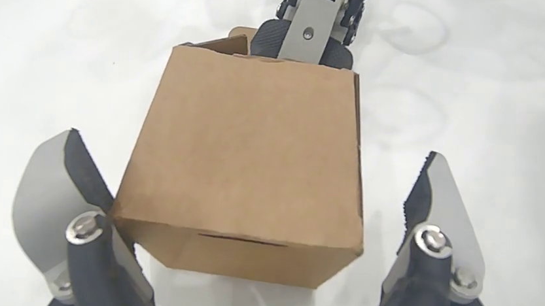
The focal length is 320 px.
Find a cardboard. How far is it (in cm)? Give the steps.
Position in the image: (243, 174)
Edges: (142, 127), (361, 205)
Size in pixels = √((361 − 142)² + (205 − 127)²) = 232 px
Real size ≈ 8.3 cm
Distance = focal length × real size ÷ size in pixels = 320 × 8.3 ÷ 232 = 11.4 cm
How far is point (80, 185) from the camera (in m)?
0.09
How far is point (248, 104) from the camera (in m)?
0.12
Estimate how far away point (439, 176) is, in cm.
10.2
